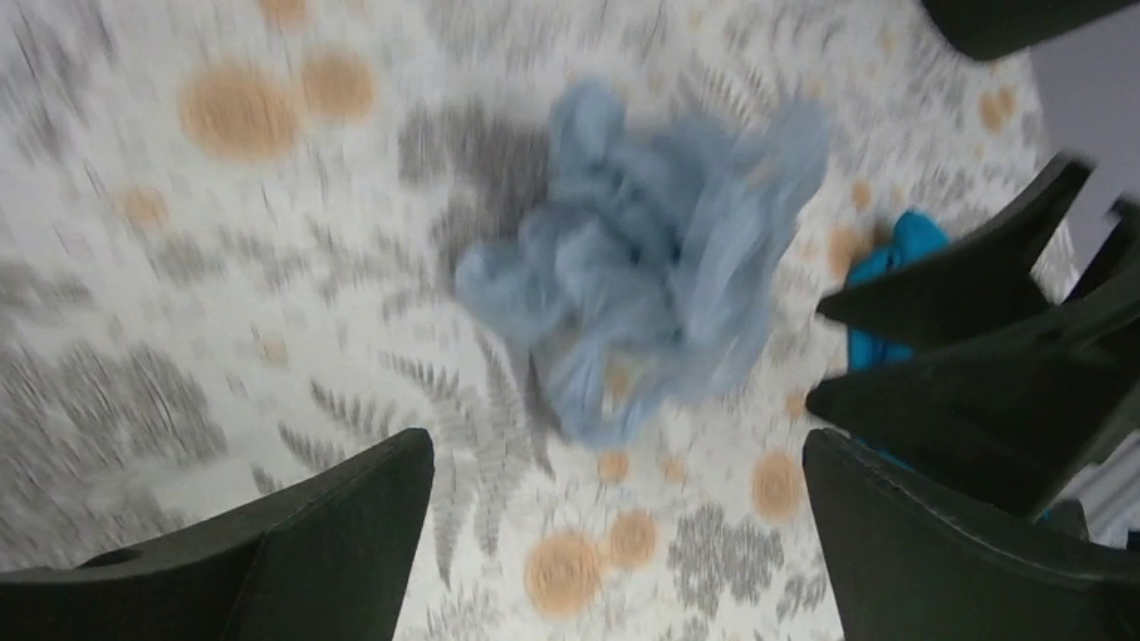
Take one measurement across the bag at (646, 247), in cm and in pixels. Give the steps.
Physical span ≈ 14.4 cm
Endpoints: (549, 406), (721, 126)
Apparent span = √((721 − 549)² + (406 − 126)²) = 329 px
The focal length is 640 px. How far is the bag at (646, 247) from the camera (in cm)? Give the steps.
Distance from the camera = focal length × physical span / apparent span = 640 × 14.4 / 329 = 28.0 cm
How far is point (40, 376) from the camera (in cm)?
20.8
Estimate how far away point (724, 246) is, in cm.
21.8
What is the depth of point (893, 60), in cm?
51.2
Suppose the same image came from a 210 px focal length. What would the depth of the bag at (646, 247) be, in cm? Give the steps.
Distance from the camera = focal length × physical span / apparent span = 210 × 14.4 / 329 = 9.2 cm
